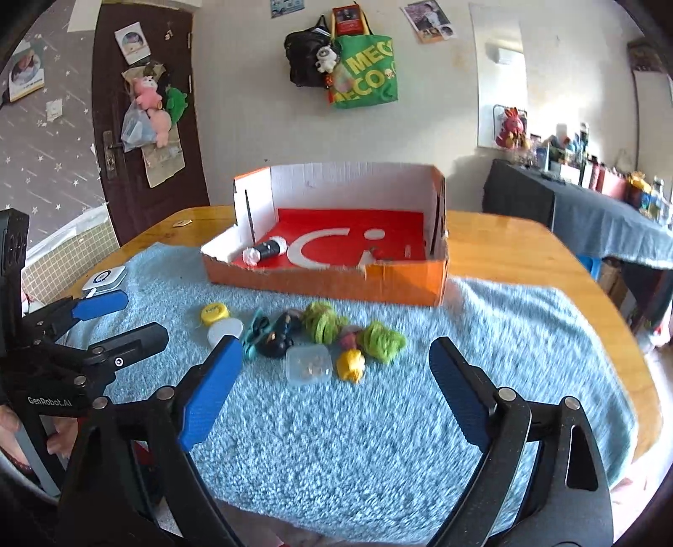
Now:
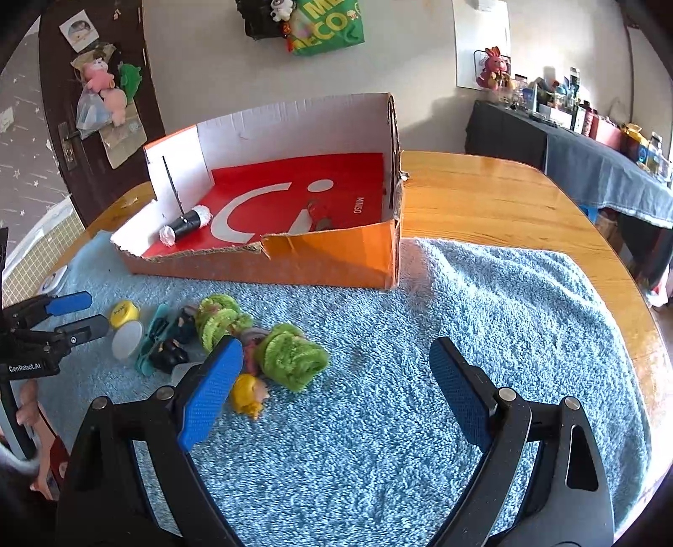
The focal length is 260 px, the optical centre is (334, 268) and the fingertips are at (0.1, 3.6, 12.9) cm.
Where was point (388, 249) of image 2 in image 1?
[440, 279]
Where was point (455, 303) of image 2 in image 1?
[478, 317]
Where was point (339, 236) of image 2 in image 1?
[414, 268]
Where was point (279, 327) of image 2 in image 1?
[375, 322]
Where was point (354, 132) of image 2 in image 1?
[402, 194]
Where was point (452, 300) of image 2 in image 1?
[477, 315]
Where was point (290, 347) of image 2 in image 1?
[386, 333]
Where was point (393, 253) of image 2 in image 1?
[442, 283]
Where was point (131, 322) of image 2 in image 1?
[228, 319]
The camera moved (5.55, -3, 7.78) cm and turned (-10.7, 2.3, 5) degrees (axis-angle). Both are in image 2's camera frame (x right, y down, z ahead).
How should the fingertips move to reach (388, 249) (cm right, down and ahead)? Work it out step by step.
In image 1: (440, 279)
Lens distortion: too large to triangulate
Depth ≈ 14.9 cm
Right of the camera = (x − centre x) × depth ÷ focal length = (388 − 334) × 14.9 ÷ 260 = 3.1 cm
Down from the camera = (y − centre y) × depth ÷ focal length = (249 − 268) × 14.9 ÷ 260 = -1.1 cm
Offset = (right, down, depth) − fingertips = (3.1, -1.1, 14.9) − (0.1, 3.6, 12.9) = (3.0, -4.7, 2.0) cm
Between the fingers? no
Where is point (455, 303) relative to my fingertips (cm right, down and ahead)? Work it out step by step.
In image 1: (478, 317)
Lens distortion: too large to triangulate
Depth ≈ 15.3 cm
Right of the camera ≈ 7.7 cm
Down from the camera ≈ 2.2 cm
Offset = (right, down, depth) − fingertips = (7.7, 2.2, 15.3) − (0.1, 3.6, 12.9) = (7.6, -1.4, 2.4) cm
Between the fingers? no
